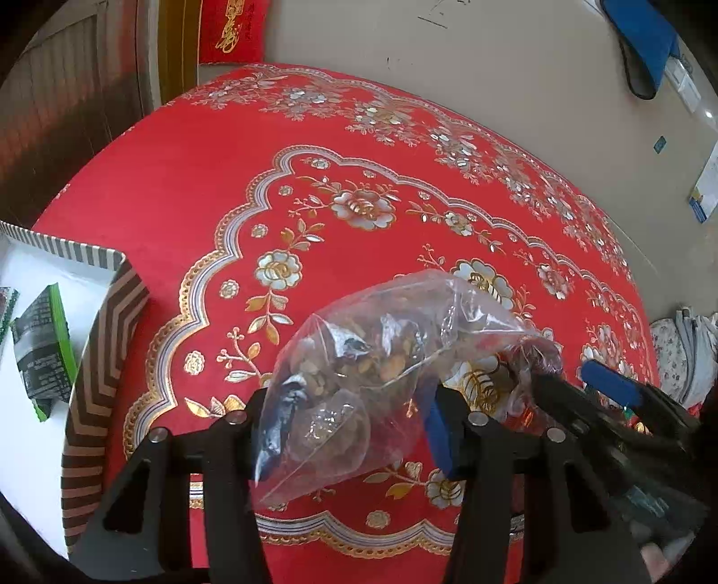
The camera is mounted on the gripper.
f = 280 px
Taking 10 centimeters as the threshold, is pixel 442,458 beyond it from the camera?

No

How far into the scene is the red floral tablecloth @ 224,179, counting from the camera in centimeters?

Depth: 17.9 centimeters.

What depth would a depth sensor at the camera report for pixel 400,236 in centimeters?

It's 19.0 centimeters away.

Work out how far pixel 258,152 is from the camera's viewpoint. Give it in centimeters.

Somewhere near 20.4 centimeters.

